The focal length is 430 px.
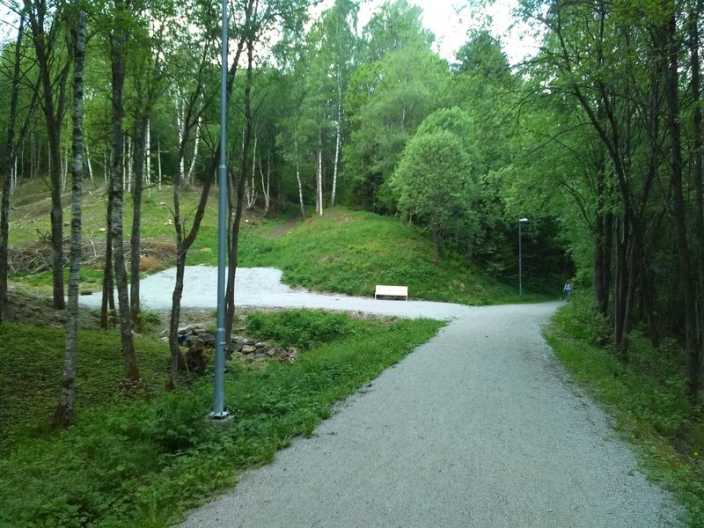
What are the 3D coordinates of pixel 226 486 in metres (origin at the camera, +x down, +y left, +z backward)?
(1.97, 1.11, -3.84)

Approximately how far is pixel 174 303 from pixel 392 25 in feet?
22.1

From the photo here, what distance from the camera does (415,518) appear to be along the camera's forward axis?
3.35 meters

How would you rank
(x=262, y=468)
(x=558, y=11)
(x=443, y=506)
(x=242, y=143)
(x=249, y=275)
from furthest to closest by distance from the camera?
1. (x=249, y=275)
2. (x=242, y=143)
3. (x=558, y=11)
4. (x=262, y=468)
5. (x=443, y=506)

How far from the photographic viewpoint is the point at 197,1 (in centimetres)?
752

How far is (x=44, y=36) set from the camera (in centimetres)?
768

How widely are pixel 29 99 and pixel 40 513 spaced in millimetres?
12847

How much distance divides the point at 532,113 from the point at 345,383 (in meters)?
9.59

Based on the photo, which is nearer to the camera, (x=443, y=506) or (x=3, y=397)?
(x=443, y=506)

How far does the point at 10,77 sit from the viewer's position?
9250 mm

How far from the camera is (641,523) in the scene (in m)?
3.36

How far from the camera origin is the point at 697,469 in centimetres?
470

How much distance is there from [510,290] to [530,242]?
7840 millimetres

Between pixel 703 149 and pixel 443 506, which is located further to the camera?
pixel 703 149

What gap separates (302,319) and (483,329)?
603 centimetres

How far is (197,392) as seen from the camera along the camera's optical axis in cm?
751

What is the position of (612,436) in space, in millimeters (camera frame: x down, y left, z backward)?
(2119, -3203, -5336)

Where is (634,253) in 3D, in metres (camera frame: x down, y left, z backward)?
(-0.28, -7.23, -11.08)

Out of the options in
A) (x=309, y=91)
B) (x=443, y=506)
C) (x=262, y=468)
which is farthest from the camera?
(x=309, y=91)

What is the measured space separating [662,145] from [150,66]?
436 inches

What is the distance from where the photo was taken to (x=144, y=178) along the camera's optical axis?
15.5 metres

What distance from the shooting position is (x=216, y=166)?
8.90 m

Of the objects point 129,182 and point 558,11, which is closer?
point 558,11
